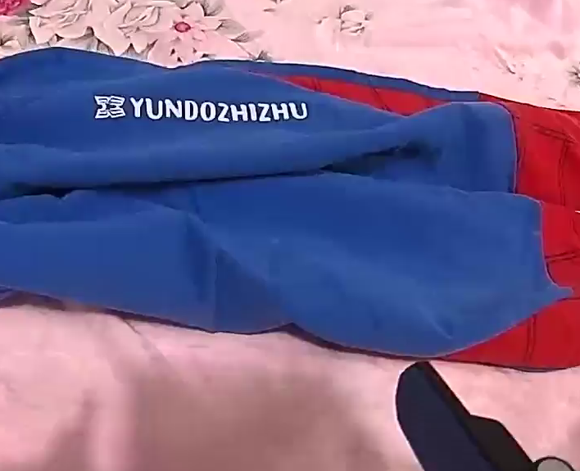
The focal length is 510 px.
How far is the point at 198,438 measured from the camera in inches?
8.06

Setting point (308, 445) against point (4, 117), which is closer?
point (308, 445)

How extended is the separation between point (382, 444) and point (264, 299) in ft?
0.28

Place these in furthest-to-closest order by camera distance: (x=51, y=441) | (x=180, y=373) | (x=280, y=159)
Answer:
(x=280, y=159), (x=180, y=373), (x=51, y=441)

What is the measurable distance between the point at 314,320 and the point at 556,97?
0.38 meters

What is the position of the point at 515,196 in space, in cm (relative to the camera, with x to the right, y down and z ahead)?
(15.4, -2.5, 31.6)

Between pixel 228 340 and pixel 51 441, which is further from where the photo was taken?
pixel 228 340

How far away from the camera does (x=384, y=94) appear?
1.205ft

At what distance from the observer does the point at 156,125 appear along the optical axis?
301mm

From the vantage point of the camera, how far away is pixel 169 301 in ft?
0.71

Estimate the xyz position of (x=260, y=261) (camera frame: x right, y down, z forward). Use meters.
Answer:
(-0.013, 0.012, 0.227)

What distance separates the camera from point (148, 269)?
21.3 cm

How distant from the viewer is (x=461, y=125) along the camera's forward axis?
30.6 cm

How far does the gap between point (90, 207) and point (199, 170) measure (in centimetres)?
5.9

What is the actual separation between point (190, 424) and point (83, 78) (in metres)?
0.24

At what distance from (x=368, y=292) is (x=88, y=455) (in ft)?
0.47

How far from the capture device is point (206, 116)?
31.3cm

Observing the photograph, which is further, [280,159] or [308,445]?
[280,159]

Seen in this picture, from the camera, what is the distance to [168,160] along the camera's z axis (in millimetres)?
251

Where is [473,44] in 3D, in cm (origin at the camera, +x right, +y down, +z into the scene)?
(18.9, -18.3, 45.2)

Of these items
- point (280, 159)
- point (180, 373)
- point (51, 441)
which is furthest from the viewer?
point (280, 159)

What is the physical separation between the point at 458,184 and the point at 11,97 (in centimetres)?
29.8

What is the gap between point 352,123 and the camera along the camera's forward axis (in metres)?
0.33
